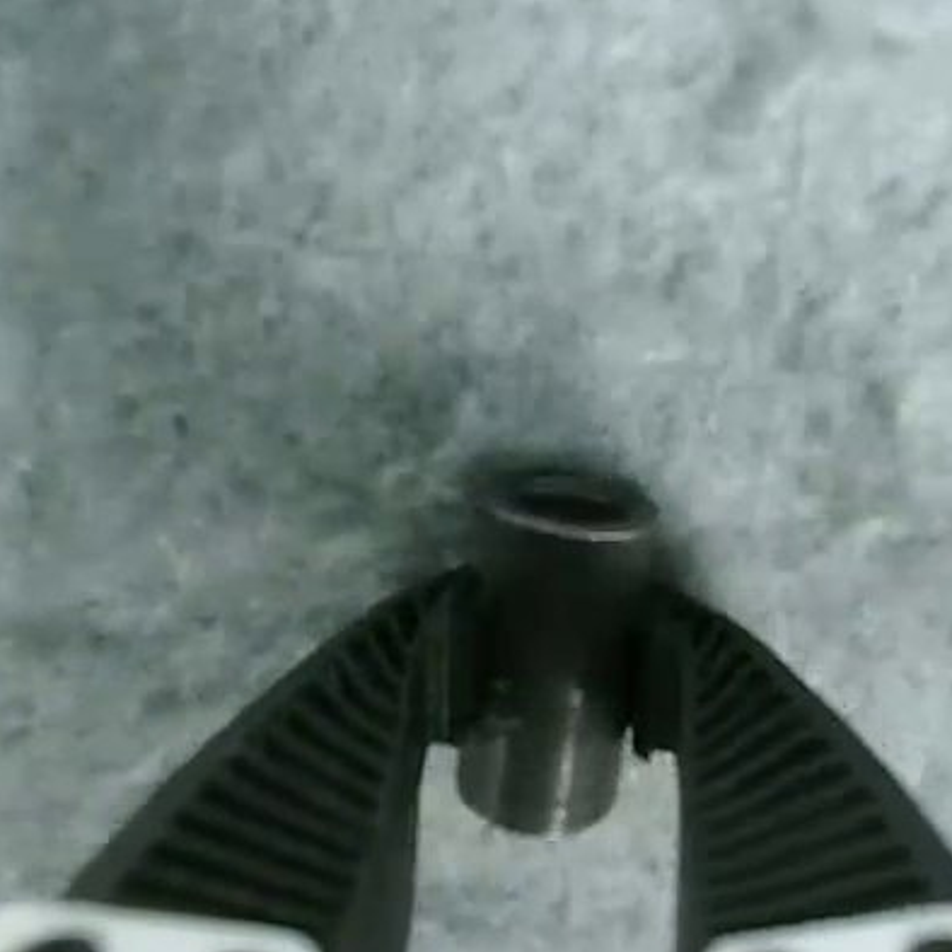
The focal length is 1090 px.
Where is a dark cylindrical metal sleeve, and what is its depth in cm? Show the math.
Position in the image: (564, 537)
Edge pixels: (542, 831), (570, 472)
Size in pixels = sqrt((570 - 542)^2 + (831 - 472)^2) = 360 px
Real size: about 3.6 cm
Distance from the camera = focal length * real size / size in pixels = 1090 * 3.6 / 360 = 10.9 cm
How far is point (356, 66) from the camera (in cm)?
10.2
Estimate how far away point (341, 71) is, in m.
0.103
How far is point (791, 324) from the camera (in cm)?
10.2
